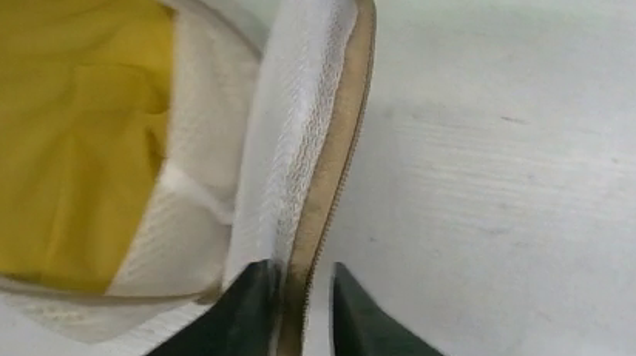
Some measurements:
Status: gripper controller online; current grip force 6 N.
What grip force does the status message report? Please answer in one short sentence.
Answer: The reported grip force is 6 N.
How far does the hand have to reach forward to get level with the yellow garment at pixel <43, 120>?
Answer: around 4.1 inches
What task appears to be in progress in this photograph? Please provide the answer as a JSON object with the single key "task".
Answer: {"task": "handling a fabric item"}
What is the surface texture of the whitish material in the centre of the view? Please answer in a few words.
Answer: A fine, woven or knitted texture.
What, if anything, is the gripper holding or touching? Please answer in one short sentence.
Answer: The gripper appears to be touching the tan-trimmed edge of a whitish piece of material positioned between its dark fingers.
